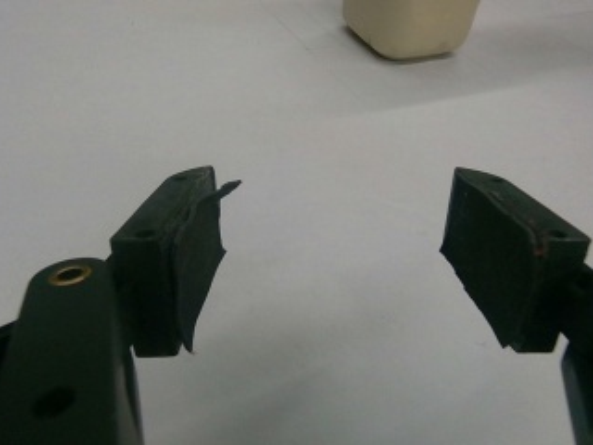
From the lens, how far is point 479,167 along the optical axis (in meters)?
0.214

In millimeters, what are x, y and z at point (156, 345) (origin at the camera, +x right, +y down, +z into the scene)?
(-28, 24, 80)

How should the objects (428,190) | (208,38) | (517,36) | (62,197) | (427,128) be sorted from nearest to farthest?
(62,197) < (428,190) < (427,128) < (208,38) < (517,36)

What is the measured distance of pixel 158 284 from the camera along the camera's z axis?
0.249ft

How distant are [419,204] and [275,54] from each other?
15.7 cm

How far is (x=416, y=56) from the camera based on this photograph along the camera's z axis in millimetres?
287

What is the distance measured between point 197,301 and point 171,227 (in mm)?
20

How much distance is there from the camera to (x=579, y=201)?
0.662 feet

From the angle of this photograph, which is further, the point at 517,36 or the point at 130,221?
the point at 517,36

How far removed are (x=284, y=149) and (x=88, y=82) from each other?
12.4cm

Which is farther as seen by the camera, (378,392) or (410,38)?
(410,38)

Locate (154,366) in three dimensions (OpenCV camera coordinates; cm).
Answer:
(-4.5, 4.6, 13.0)

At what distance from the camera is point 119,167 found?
0.189 meters

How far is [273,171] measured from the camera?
0.197m

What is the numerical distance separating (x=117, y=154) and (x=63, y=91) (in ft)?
0.218

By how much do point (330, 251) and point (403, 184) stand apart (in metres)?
0.059

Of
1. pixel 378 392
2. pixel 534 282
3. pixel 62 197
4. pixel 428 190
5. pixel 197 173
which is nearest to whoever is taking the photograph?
pixel 534 282

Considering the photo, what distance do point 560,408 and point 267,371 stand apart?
10.0cm

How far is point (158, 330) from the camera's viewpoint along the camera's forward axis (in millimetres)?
79

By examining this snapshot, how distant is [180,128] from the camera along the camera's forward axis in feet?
0.697

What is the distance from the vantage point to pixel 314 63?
0.898 ft

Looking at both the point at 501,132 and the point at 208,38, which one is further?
the point at 208,38

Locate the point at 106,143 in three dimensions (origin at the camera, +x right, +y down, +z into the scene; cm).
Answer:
(-9.3, -3.9, 19.9)
